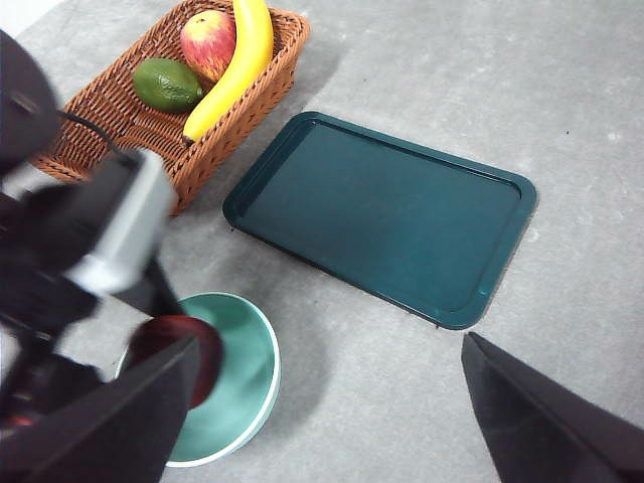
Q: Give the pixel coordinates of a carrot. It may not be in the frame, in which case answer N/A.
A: N/A
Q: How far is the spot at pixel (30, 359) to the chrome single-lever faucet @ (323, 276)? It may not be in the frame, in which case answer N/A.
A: N/A
Q: Point to a dark green tray. It may not be in the frame, in which case answer N/A.
A: (386, 216)
